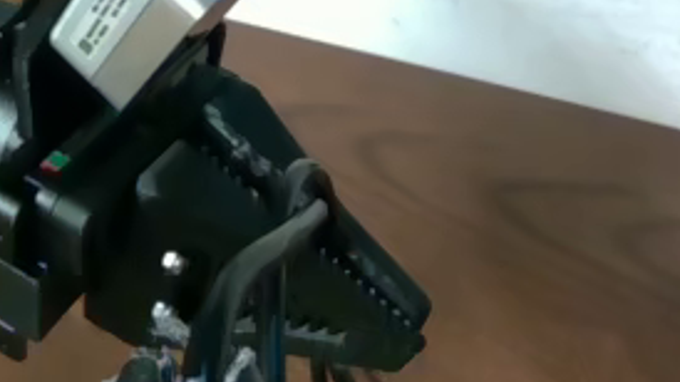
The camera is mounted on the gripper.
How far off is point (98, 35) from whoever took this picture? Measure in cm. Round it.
Maybe 16 centimeters.
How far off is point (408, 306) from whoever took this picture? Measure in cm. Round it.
Maybe 21 centimeters.
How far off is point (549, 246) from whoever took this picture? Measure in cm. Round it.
Maybe 59 centimeters.
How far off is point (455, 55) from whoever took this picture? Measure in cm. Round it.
Maybe 71 centimeters.
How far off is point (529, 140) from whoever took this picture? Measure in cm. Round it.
Maybe 66 centimeters.
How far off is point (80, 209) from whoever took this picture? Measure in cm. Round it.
Maybe 18 centimeters.
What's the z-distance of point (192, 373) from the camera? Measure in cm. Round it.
The camera is 9 centimeters from point (192, 373).
